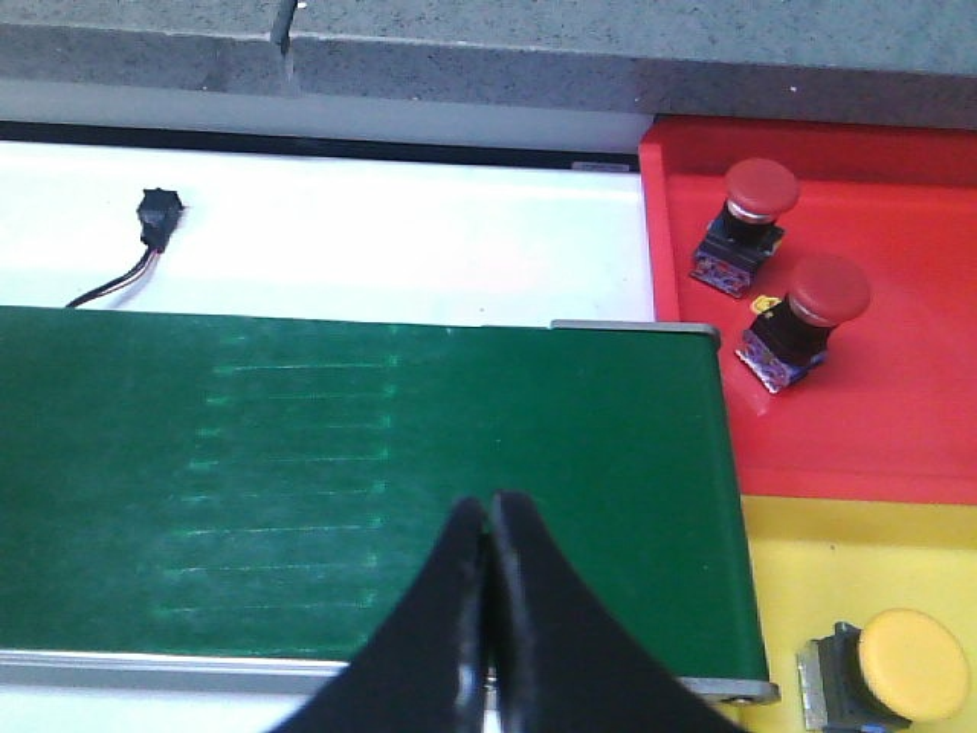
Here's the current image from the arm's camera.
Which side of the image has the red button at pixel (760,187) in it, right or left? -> Right
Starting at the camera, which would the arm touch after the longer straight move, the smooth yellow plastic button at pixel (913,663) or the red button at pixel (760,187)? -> The red button
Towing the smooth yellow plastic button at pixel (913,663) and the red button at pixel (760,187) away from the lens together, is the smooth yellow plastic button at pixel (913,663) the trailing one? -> Yes
